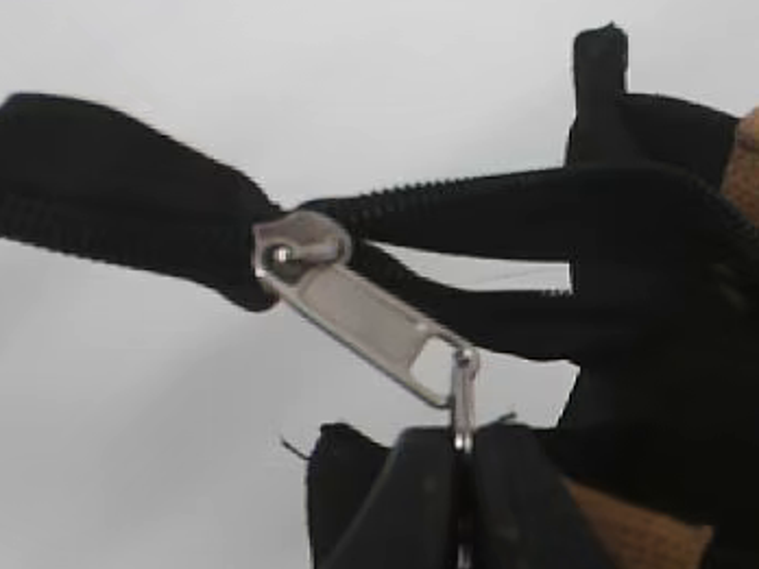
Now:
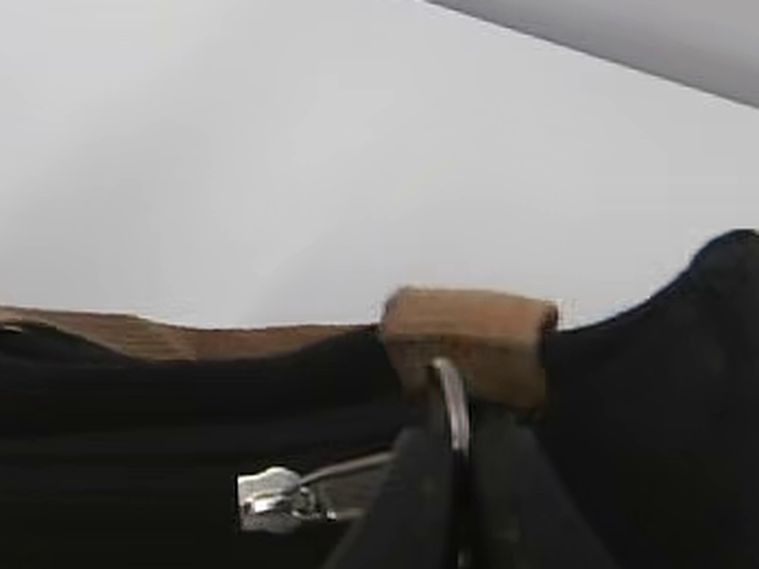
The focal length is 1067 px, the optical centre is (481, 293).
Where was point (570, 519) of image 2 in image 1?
on the gripper
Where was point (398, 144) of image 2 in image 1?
out of view
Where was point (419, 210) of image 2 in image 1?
out of view
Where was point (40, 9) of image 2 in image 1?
out of view
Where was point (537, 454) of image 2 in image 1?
on the gripper
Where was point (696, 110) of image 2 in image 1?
out of view
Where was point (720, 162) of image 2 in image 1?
out of view
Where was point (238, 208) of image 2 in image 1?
out of view
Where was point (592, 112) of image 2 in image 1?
out of view
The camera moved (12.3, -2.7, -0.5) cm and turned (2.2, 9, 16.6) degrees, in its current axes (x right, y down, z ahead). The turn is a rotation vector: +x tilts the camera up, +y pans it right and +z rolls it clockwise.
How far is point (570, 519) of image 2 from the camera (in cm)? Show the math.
In image 1: it moves with the camera, so can't triangulate
Depth ≈ 9.6 cm
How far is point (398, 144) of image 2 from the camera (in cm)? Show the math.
In image 1: out of view, so can't triangulate
Depth ≈ 42.8 cm
